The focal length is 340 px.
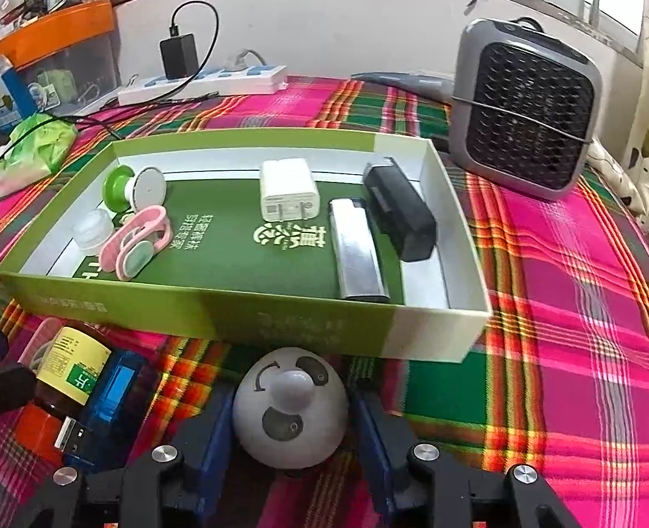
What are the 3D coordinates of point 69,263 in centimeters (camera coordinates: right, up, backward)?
(-15.8, 0.5, -16.9)

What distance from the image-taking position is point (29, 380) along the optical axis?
0.302ft

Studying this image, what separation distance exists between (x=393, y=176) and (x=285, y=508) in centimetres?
17.0

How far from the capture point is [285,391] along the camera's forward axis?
0.10 metres

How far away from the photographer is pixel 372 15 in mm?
471

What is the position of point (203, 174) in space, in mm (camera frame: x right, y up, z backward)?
(-88, 68, -236)

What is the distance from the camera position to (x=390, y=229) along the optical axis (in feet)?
0.58

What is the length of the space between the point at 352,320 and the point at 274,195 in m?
0.09

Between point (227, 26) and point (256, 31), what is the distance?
58mm

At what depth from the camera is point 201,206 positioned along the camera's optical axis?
0.21 m

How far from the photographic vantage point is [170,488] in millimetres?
59

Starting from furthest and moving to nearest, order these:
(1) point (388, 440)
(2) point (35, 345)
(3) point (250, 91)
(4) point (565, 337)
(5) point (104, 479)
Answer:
(3) point (250, 91)
(4) point (565, 337)
(2) point (35, 345)
(1) point (388, 440)
(5) point (104, 479)

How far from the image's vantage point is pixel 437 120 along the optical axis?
1.139 ft

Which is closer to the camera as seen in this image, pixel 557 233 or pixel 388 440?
pixel 388 440

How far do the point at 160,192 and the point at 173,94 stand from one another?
0.29 m

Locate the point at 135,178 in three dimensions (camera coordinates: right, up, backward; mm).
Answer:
(-114, 56, -183)

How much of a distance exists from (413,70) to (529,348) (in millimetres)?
552

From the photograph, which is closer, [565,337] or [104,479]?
[104,479]

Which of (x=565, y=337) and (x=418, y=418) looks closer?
(x=418, y=418)

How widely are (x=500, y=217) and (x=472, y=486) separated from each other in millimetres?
189

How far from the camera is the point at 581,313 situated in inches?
6.23

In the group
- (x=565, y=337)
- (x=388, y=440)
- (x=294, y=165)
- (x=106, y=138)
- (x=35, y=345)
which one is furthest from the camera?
(x=106, y=138)

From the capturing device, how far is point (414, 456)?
0.07m
